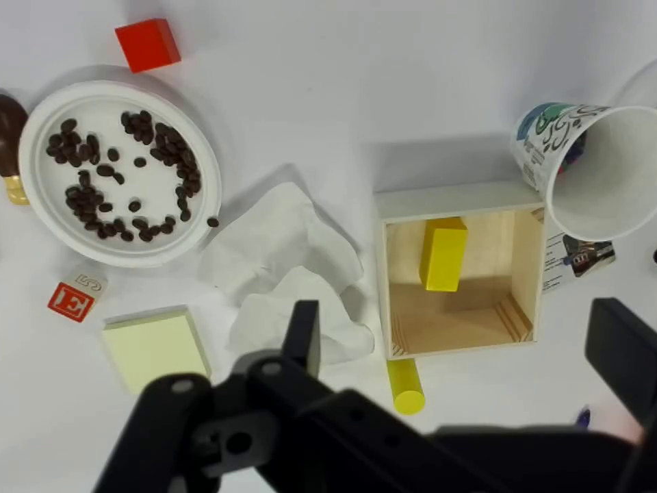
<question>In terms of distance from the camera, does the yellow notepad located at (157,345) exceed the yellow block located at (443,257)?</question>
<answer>yes</answer>
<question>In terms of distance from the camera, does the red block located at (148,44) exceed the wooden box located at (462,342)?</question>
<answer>no</answer>
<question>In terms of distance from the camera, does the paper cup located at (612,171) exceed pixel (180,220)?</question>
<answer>no</answer>
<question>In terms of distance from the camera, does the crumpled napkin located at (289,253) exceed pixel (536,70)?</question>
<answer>yes</answer>
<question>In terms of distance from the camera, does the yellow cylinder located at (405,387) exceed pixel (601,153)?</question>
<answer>yes</answer>
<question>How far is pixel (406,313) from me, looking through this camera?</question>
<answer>Depth: 48.5 cm.</answer>
